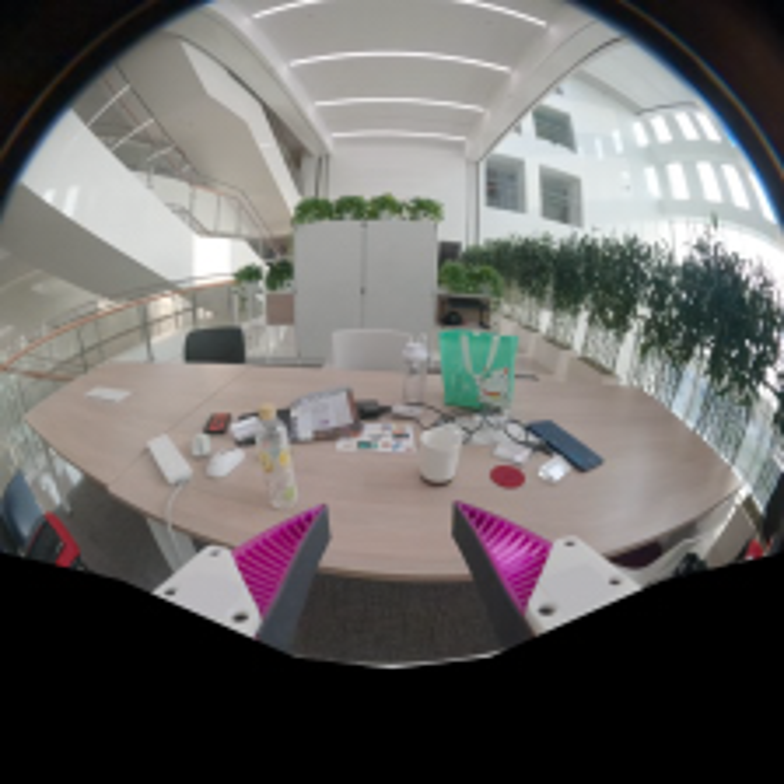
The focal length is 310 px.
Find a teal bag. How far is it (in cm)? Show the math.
Location: (481, 365)
Endpoints: (442, 371), (512, 371)
Apparent span = 512 - 442 = 70 px
True span ~ 23.9 cm
Depth = focal length * true span / apparent span = 310 * 23.9 / 70 = 105.8 cm
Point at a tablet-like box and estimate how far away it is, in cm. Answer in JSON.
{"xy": [323, 414], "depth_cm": 92.8}
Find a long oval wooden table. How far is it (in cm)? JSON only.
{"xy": [351, 512], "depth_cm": 58.4}
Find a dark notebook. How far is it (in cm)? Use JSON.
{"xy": [561, 446], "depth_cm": 78.7}
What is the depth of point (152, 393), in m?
1.073
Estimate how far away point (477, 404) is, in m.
1.020
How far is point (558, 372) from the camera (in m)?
3.462
